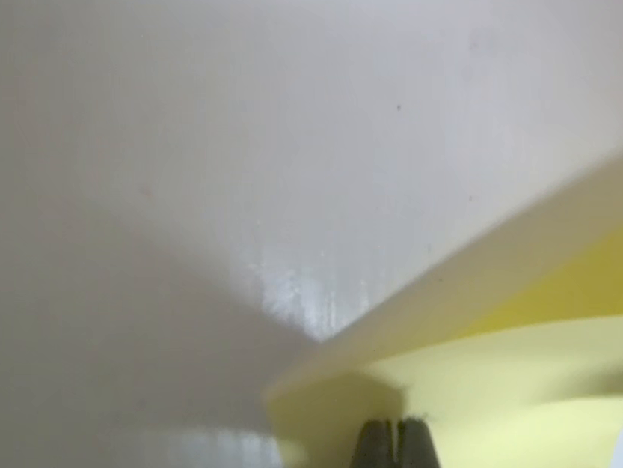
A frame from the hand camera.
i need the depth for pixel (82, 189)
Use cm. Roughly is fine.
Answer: 7
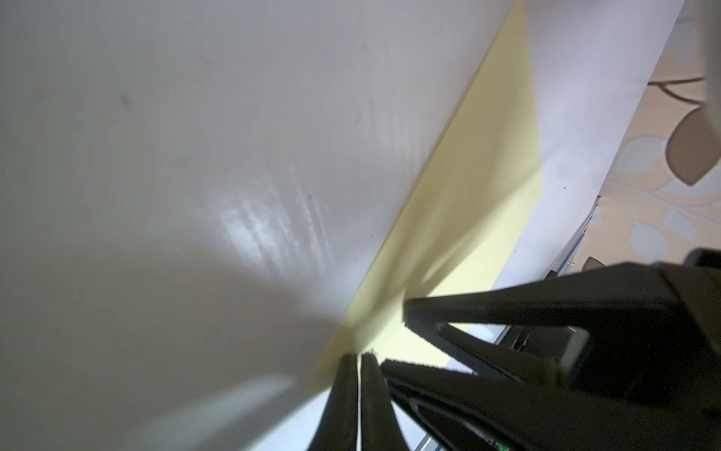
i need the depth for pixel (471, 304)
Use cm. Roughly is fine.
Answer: 9
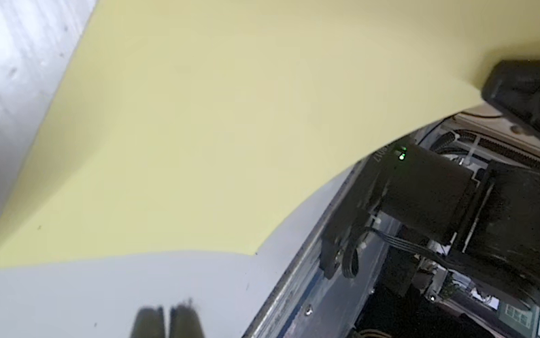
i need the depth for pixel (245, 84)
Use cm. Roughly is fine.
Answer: 14
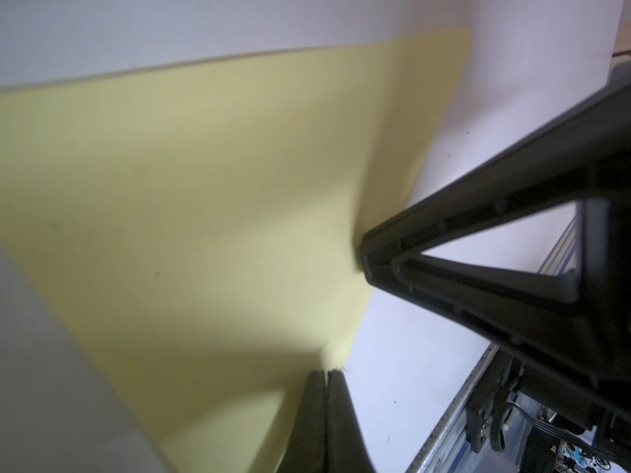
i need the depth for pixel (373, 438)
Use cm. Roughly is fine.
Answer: 13
